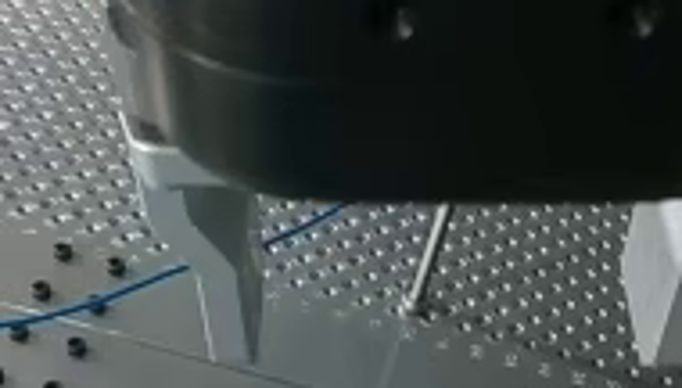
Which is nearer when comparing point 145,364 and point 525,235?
point 145,364

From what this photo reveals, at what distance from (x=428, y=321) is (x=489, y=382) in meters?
0.051

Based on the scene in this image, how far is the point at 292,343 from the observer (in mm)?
589

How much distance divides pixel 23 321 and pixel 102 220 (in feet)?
0.320

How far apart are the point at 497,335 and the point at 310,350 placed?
111mm

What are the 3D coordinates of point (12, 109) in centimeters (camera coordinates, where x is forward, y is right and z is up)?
(68.7, -20.3, 5.1)

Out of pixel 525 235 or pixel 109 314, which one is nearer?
pixel 109 314

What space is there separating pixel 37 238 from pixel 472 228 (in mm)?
260

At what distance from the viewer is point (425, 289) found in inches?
24.24

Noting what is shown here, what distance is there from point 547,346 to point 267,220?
0.181 meters

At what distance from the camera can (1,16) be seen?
2.464 ft

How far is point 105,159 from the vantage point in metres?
0.668

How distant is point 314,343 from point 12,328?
0.157 metres

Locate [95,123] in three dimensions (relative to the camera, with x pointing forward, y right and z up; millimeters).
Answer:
(690, -153, 43)

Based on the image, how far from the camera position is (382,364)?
58.8cm

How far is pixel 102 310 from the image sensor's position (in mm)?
582

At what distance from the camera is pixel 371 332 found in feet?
1.983

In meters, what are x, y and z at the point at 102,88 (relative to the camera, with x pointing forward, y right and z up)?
(0.715, -0.153, 0.067)

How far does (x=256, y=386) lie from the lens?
1.848ft

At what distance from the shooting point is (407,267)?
2.118ft
